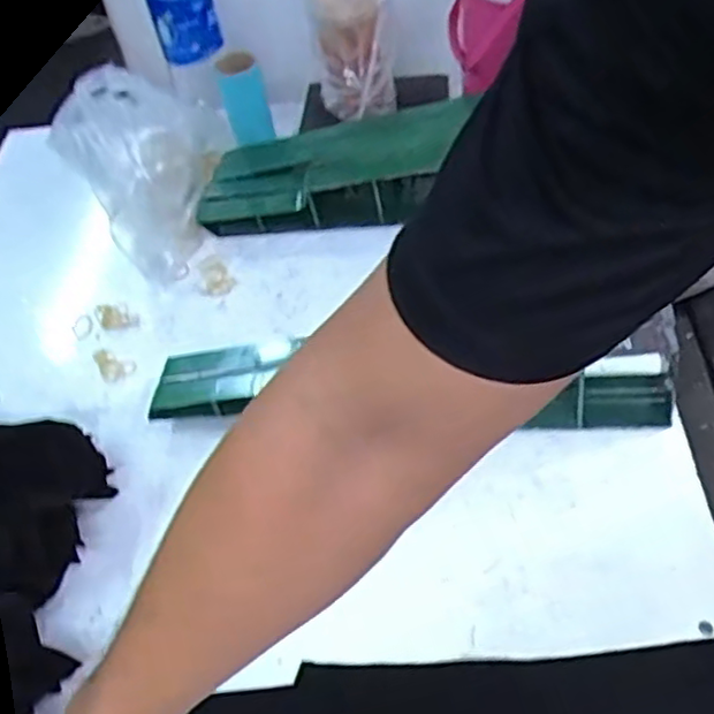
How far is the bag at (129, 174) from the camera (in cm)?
88.2
